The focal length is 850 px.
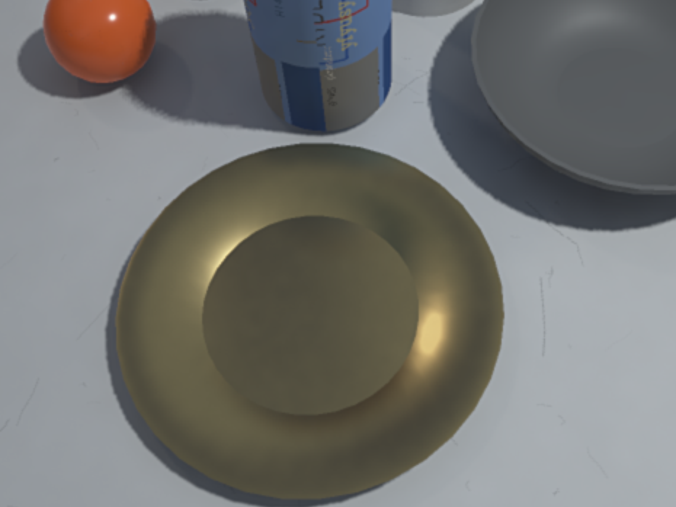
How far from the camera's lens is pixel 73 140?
21.67 inches

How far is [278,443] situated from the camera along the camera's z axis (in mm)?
438

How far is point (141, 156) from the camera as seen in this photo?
54.2 centimetres

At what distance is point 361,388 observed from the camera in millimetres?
457

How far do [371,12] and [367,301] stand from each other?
0.527 feet

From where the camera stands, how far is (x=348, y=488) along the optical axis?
1.383 feet

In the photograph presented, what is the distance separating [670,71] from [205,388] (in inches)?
14.03

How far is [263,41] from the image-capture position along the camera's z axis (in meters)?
0.482

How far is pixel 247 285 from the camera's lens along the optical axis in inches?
19.27

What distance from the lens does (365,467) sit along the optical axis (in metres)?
0.427

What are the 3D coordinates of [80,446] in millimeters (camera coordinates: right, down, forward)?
(-137, 103, 454)

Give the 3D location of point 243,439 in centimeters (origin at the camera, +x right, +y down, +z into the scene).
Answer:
(-4.9, 9.6, 44.0)
